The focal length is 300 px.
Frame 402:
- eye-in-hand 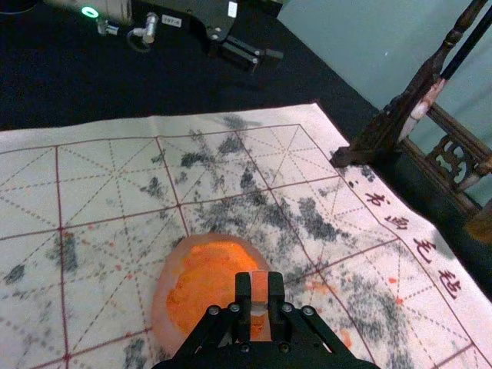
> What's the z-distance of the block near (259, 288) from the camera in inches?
5.9 inches
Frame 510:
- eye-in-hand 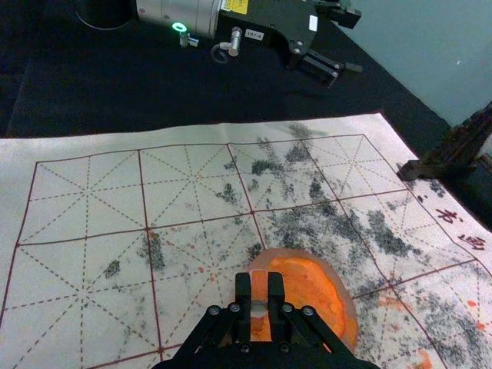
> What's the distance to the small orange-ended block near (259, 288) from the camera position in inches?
5.9 inches
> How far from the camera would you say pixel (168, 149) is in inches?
13.2 inches
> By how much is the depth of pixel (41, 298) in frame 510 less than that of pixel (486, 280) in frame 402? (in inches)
3.0 inches
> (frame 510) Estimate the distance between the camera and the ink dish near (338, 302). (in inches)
8.9 inches
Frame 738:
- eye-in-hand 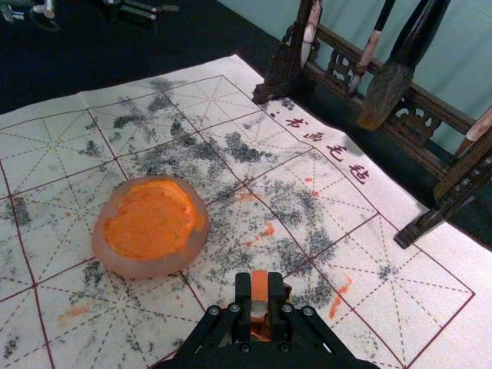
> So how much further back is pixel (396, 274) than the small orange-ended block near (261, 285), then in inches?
4.4 inches
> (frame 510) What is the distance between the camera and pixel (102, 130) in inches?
13.4 inches
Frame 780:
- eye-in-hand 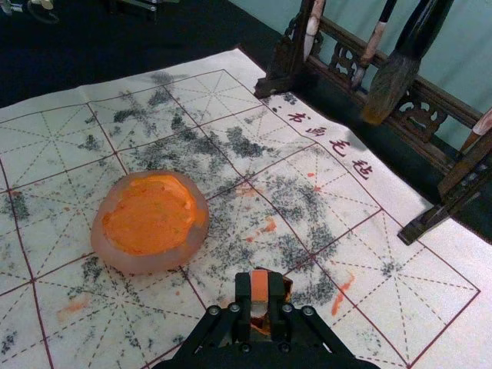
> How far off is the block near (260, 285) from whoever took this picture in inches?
5.9 inches
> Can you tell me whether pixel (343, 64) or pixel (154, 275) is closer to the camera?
pixel (154, 275)
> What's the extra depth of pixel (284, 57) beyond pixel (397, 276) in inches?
5.1 inches
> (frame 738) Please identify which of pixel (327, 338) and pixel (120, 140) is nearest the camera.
pixel (327, 338)
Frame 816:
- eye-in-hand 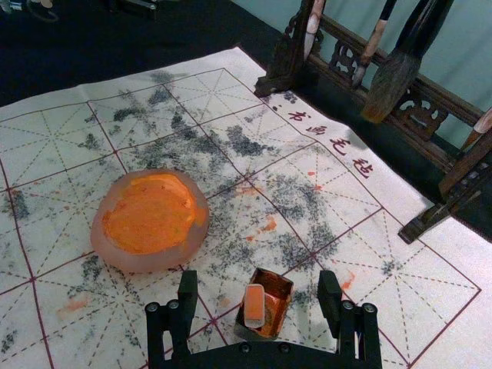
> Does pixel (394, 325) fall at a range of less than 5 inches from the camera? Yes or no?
no
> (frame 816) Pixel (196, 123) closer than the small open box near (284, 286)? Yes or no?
no
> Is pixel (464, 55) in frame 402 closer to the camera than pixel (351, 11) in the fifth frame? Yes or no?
yes
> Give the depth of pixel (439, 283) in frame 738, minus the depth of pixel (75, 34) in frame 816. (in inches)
-8.3 inches
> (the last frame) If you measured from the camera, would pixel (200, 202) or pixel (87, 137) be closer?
pixel (200, 202)
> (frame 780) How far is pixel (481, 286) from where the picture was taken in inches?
9.9 inches
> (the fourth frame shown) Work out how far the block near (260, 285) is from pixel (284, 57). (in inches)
12.4 inches
